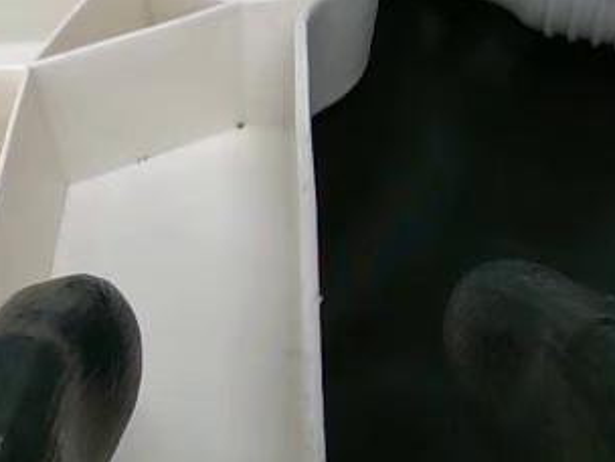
What distance separates the spot at pixel x=541, y=367 from the camera?
a. 0.081 metres b. 0.169 metres
a
What is the Euclidean distance between the spot at pixel x=518, y=106 and the spot at pixel x=522, y=282?
a. 0.122 metres b. 0.249 metres
a
I need to know: is the spot at pixel x=561, y=319 over 0.04 metres from the camera?
a. Yes b. No
a
Is the spot at pixel x=522, y=282 at less than 0.2 metres from the camera?
a. Yes b. No
a
Is the spot at pixel x=585, y=51 in excess of 0.42 metres from the lens?
a. No b. Yes
a
Quick one: depth of the spot at pixel x=557, y=88?
a. 0.142 metres b. 0.312 metres c. 0.096 metres d. 0.211 metres
d
